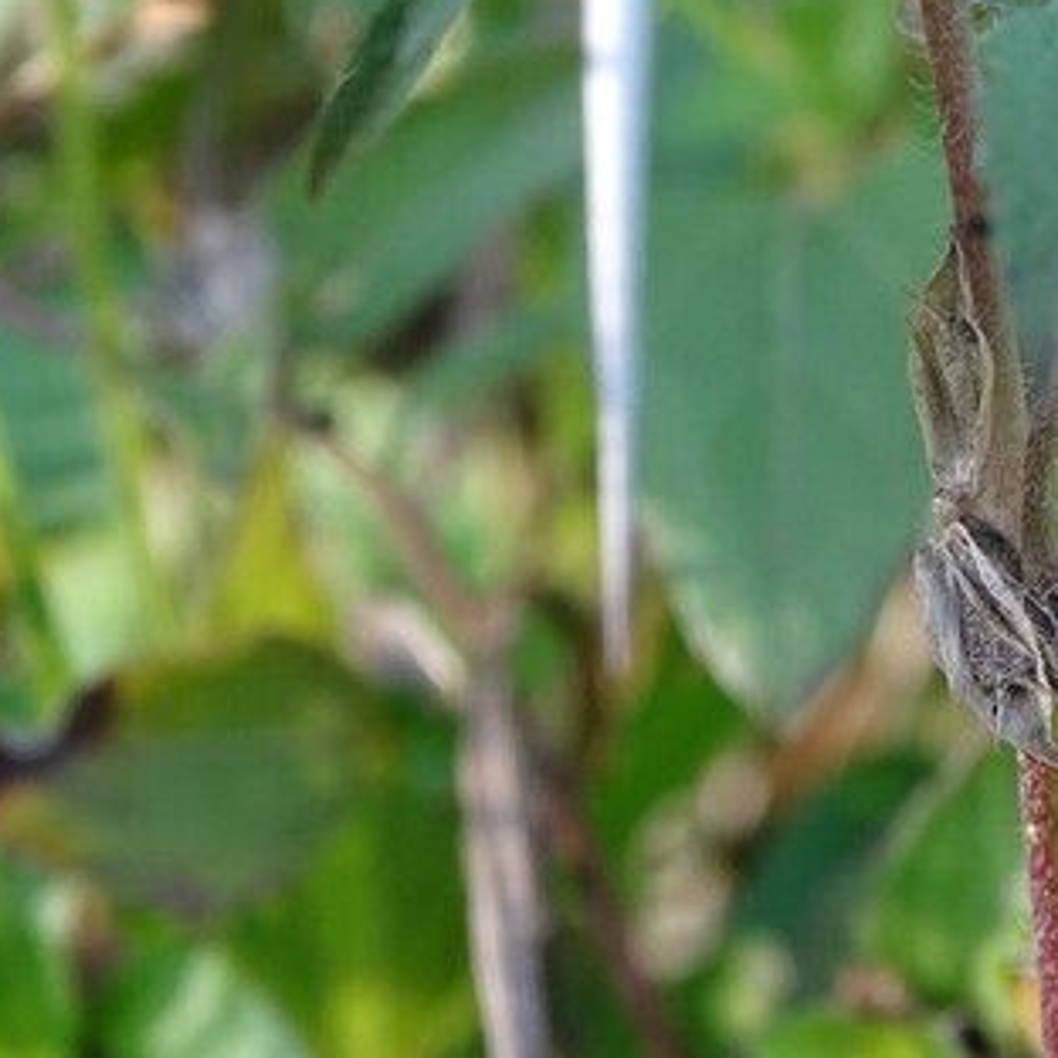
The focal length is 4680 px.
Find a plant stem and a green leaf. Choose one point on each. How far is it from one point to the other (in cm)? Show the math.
Plant stem: at (968, 191), depth ~ 16.9 cm
Green leaf: at (788, 418), depth ~ 29.4 cm
Offset across the image ~ 1.3 cm
Depth offset = 29.4 - 16.9 = 12.5 cm
Distance = sqrt(offset across the image**2 + depth offset**2) = sqrt(1.3**2 + 12.5**2) = 12.6 cm
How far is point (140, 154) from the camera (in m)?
0.37
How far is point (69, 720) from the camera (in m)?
0.27
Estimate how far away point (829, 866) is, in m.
0.33
